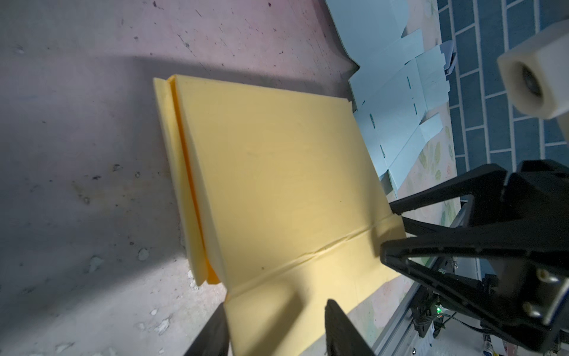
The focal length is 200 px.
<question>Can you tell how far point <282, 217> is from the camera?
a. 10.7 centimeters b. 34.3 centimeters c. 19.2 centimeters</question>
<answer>a. 10.7 centimeters</answer>
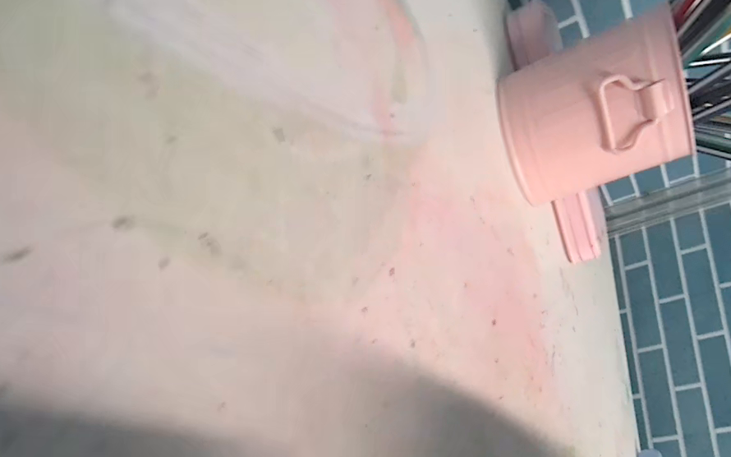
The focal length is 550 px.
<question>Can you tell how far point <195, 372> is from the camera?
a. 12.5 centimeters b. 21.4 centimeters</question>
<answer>a. 12.5 centimeters</answer>
